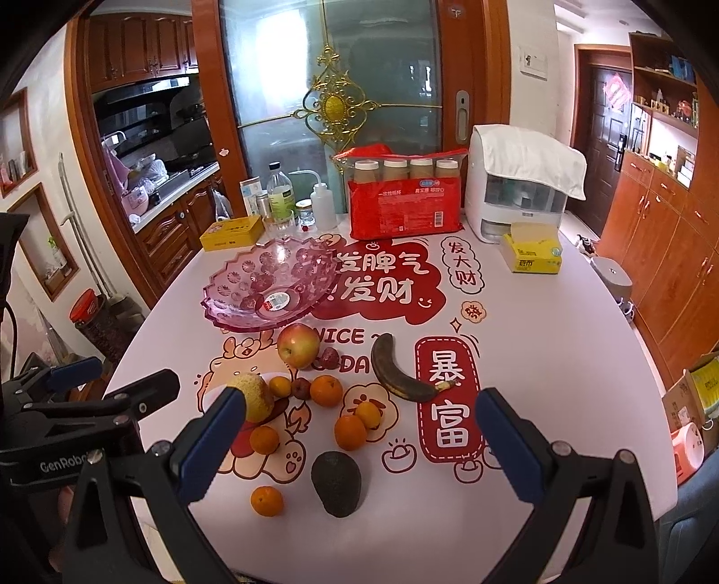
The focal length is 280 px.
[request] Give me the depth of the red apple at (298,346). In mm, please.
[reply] 391 millimeters
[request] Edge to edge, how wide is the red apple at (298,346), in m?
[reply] 0.066 meters
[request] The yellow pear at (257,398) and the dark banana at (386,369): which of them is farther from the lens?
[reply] the dark banana
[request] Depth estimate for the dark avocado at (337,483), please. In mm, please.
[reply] 255 millimeters
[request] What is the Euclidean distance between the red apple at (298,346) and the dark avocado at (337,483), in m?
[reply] 0.203 meters
